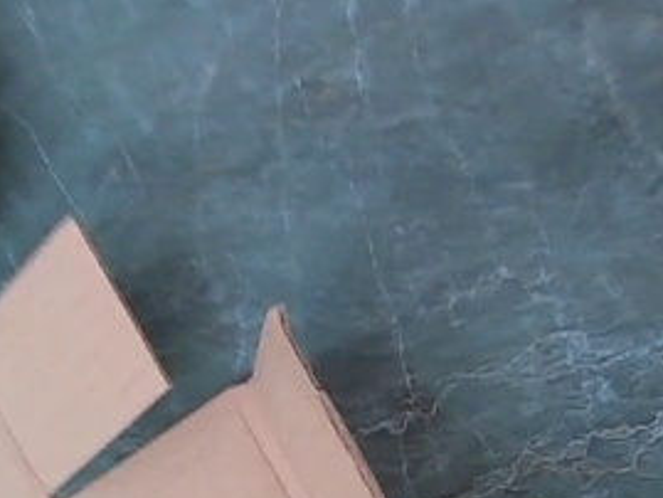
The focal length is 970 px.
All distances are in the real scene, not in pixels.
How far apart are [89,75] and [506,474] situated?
0.117 m

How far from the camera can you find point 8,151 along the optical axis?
8.29 inches

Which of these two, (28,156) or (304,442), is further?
(28,156)

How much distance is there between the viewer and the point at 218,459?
0.619ft

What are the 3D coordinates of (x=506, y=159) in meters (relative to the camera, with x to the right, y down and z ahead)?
(0.033, -0.017, 0.180)

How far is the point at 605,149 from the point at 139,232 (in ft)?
0.306

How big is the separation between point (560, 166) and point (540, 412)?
0.150 ft

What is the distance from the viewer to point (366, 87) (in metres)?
0.190

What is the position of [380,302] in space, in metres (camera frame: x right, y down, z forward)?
(0.010, 0.010, 0.183)

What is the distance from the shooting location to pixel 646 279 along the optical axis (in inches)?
6.67

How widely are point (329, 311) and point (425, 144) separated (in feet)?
0.121

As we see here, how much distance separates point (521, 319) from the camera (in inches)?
6.90

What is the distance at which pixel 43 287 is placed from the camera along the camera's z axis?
187mm

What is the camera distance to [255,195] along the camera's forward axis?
194 millimetres

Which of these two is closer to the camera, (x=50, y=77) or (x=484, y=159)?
(x=484, y=159)

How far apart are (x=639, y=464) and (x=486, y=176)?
6.0 cm

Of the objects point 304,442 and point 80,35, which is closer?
point 304,442

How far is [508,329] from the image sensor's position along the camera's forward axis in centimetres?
17.6

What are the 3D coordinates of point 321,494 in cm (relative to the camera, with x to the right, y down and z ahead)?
(-0.1, 4.5, 18.2)

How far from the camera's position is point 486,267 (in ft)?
0.585

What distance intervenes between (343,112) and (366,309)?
3.9 centimetres
